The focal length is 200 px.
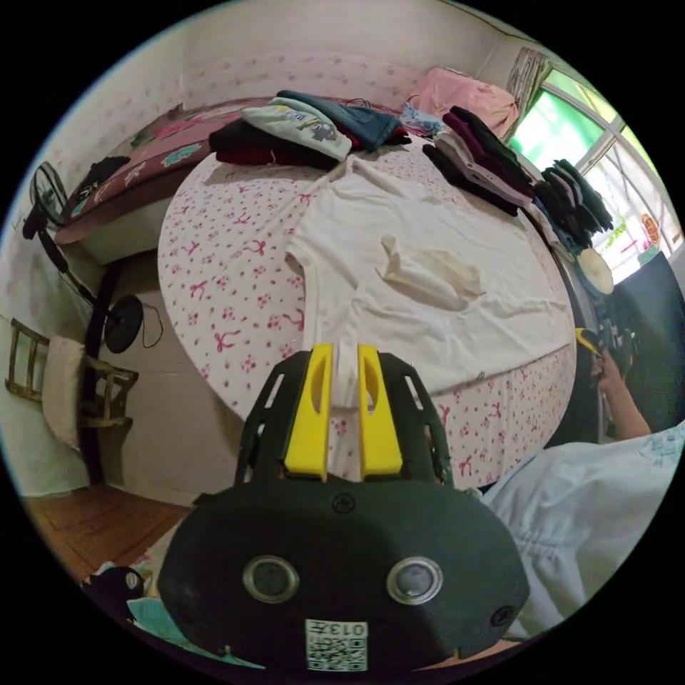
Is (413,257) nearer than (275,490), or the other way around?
(275,490)

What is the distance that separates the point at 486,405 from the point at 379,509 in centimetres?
25.3

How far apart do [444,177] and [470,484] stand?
0.70m

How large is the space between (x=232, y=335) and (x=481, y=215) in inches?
23.58

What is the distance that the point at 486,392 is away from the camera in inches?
8.84

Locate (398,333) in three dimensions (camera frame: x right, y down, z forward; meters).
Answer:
(0.060, -0.014, 0.218)

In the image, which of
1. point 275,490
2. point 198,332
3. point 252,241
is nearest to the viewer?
point 275,490

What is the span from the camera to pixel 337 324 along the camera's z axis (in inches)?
8.26

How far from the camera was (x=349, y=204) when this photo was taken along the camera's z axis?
0.904ft

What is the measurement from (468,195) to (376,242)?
1.446 feet

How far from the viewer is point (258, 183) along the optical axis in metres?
0.26

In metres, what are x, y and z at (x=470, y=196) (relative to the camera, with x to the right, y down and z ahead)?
(0.356, -0.423, 0.403)

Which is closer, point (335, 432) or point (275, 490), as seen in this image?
point (275, 490)

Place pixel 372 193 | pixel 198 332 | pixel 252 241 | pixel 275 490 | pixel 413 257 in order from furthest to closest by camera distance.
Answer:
pixel 372 193 > pixel 413 257 > pixel 252 241 > pixel 198 332 > pixel 275 490

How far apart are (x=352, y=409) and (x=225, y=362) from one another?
0.440 feet

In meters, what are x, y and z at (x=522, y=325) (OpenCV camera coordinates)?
(0.324, -0.039, 0.277)

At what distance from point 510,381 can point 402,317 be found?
204mm

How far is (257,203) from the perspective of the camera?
24.5 cm

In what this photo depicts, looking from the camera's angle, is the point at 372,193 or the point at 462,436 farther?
the point at 372,193

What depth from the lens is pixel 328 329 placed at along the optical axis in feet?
0.68

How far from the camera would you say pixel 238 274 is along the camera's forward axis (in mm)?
206

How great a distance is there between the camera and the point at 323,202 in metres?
0.27

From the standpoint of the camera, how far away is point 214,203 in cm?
23.3
